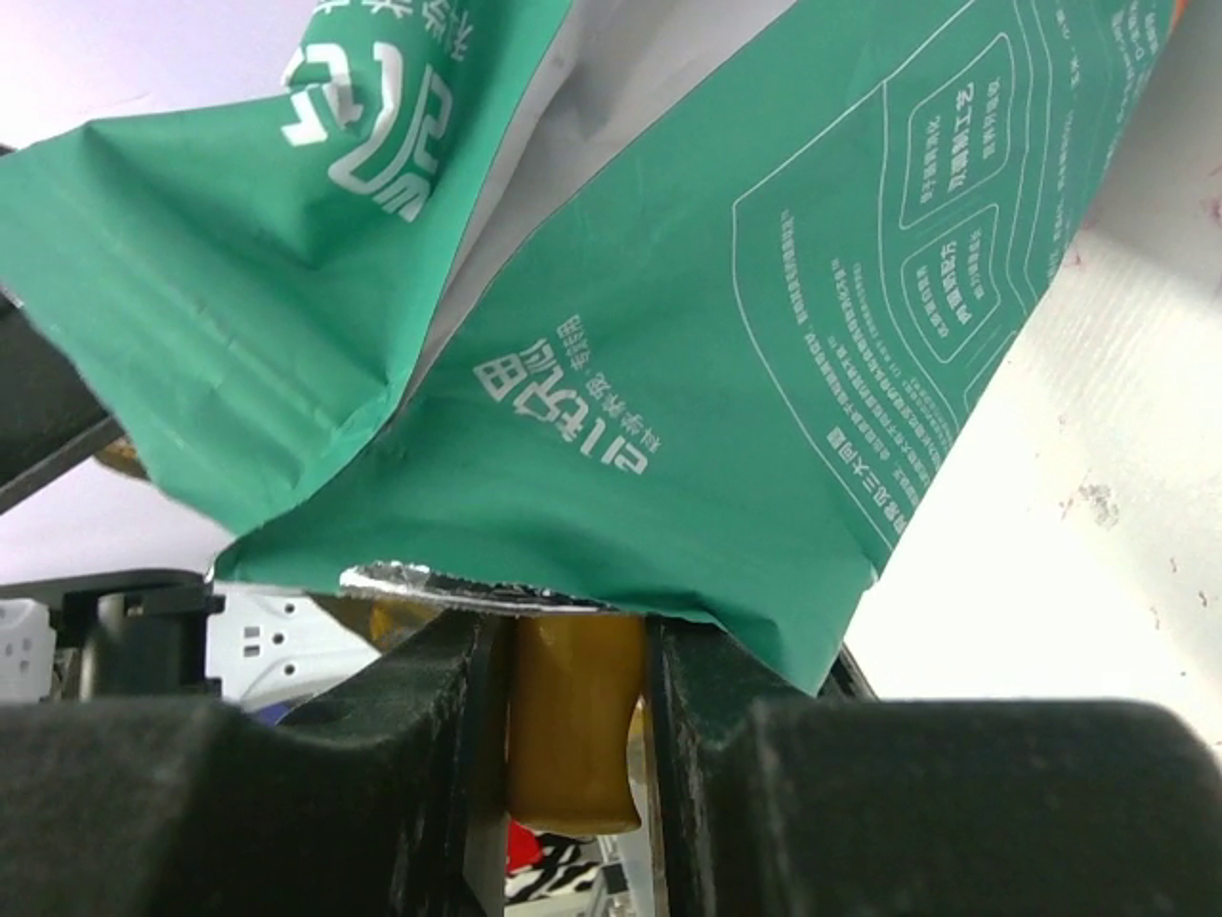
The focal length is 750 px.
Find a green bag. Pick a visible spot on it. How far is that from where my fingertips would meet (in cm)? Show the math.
Where the fingertips would meet: at (585, 562), depth ≈ 14.9 cm
Green bag: at (680, 323), depth ≈ 11.3 cm
Ahead = object depth - fingertip depth = 11.3 - 14.9 = -3.6 cm
Right of the fingertips ≈ 1.6 cm
Down from the fingertips ≈ -4.1 cm
Total distance = √(ahead² + right² + down²) = √((-3.6)² + 1.6² + (-4.1)²) = 5.7 cm
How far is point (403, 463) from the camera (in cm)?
9.6
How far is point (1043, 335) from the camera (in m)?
0.292
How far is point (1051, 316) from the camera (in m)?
0.288
